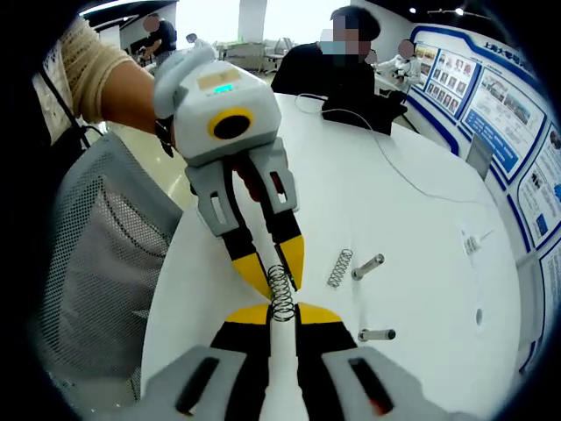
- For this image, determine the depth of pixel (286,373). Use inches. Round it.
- 6 in, roughly.
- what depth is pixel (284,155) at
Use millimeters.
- About 149 mm.
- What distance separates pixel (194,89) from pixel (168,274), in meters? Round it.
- 0.21 m or so.
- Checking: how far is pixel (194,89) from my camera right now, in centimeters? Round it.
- 8 cm, roughly.
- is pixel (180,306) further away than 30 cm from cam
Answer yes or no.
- no
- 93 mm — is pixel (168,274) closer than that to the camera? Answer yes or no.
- no
